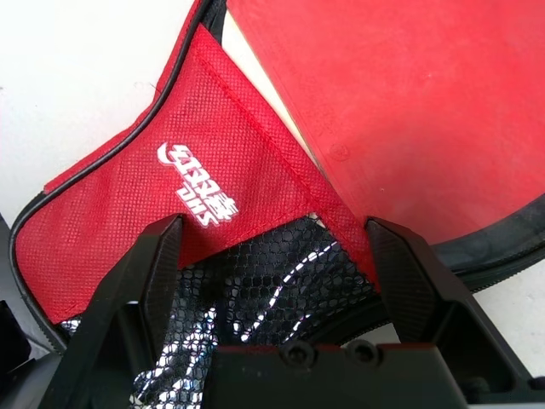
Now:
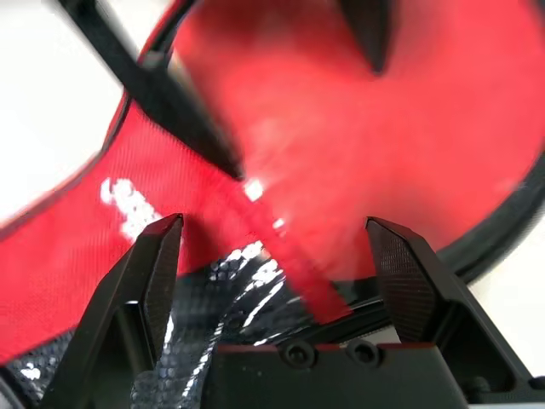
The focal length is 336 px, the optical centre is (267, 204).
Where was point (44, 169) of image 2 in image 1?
[97, 128]
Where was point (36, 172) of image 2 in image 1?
[88, 131]
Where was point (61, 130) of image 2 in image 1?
[114, 87]
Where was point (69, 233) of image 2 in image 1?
[123, 195]
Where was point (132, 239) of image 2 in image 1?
[187, 202]
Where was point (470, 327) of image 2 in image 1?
on the gripper
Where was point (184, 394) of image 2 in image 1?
hidden
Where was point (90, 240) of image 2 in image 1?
[145, 202]
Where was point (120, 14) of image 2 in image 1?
out of view
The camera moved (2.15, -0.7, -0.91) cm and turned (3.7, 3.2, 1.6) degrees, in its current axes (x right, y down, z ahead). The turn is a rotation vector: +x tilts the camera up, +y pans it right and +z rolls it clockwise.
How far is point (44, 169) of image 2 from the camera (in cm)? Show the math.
In image 1: (97, 128)
Lens distortion: small
Corrected for the turn = (97, 128) rotated by (-3.7, -3.2, -1.6) degrees = (73, 154)
Shift in x = 73 − 44 = 29 px
Pixels from centre = 73 − 267 = -194 px
Depth = (focal length × move right − pixels from centre × move ahead) ÷ shift = (336 × 2.15 − (-194) × (-0.91)) ÷ 29 = (722.4 − 176.54) ÷ 29 = 545.86 ÷ 29 = 18.8 cm
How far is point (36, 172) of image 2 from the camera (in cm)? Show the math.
In image 1: (88, 131)
Lens distortion: small
Corrected for the turn = (88, 131) rotated by (-3.7, -3.2, -1.6) degrees = (64, 157)
Shift in x = 64 − 36 = 28 px
Pixels from centre = 64 − 267 = -203 px
Depth = (focal length × move right − pixels from centre × move ahead) ÷ shift = (336 × 2.15 − (-203) × (-0.91)) ÷ 28 = (722.4 − 184.73) ÷ 28 = 537.67 ÷ 28 = 19.2 cm
